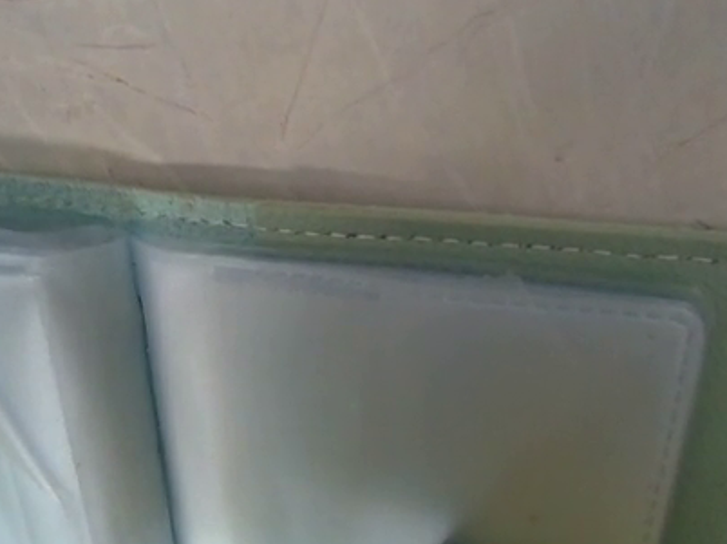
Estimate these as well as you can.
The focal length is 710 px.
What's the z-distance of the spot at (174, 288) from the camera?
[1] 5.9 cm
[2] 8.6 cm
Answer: 2
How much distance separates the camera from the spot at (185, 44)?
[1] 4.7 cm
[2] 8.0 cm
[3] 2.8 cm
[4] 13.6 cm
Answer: 2
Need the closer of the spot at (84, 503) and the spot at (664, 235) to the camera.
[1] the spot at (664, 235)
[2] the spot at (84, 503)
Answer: 1
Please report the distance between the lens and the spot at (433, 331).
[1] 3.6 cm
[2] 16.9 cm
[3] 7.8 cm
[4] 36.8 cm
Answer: 3
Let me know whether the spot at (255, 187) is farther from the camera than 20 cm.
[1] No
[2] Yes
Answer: 1
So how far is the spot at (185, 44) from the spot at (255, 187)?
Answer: 1.7 cm
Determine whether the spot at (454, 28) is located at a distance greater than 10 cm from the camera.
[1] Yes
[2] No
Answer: 2
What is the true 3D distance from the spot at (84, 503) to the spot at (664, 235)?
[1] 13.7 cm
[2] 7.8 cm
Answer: 2
